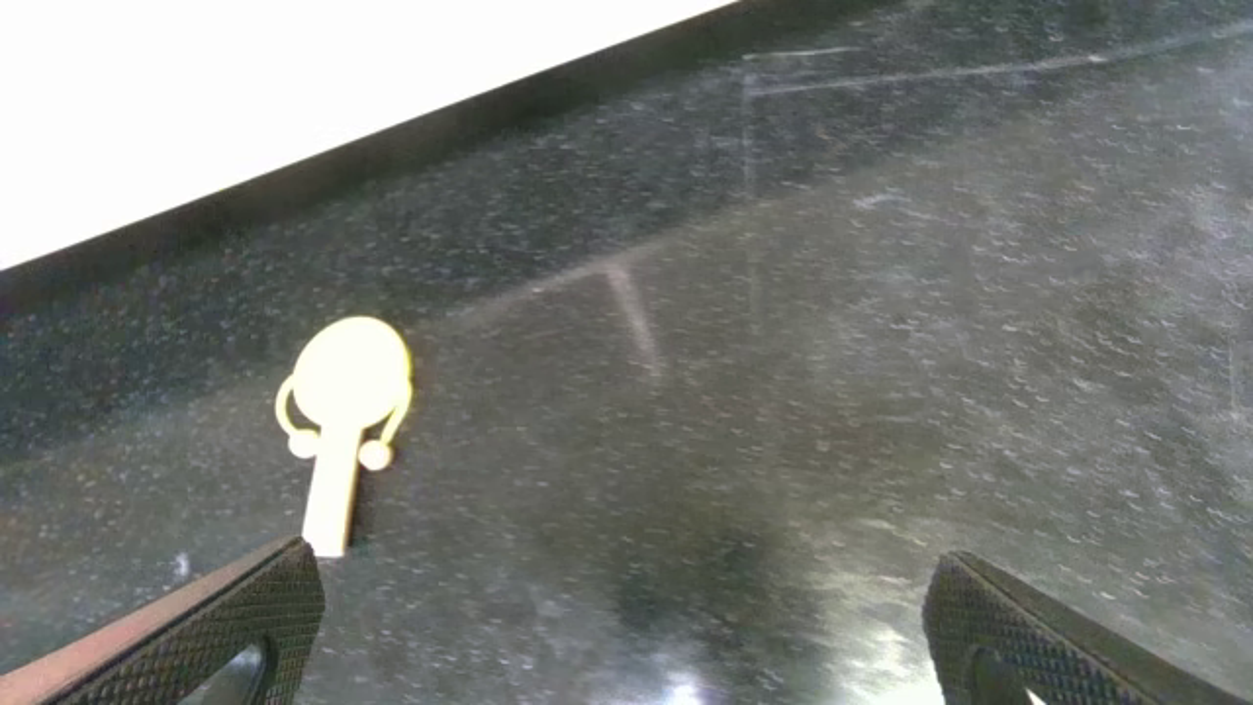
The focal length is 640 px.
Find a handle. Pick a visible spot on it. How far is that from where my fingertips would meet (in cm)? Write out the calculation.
Where the fingertips would meet: pixel (624, 555), depth ≈ 9.9 cm
Handle: pixel (331, 514), depth ≈ 25.8 cm
Forward = object depth - fingertip depth = 25.8 - 9.9 = 15.9 cm
Right of the fingertips ≈ -11.8 cm
Down from the fingertips ≈ 3.2 cm
Total distance = √(forward² + right² + down²) = √(15.9² + (-11.8)² + 3.2²) = 20.1 cm
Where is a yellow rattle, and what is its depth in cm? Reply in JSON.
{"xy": [345, 416], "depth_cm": 27.3}
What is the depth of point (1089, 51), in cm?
28.5
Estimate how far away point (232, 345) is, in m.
0.31
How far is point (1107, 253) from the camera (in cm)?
25.7
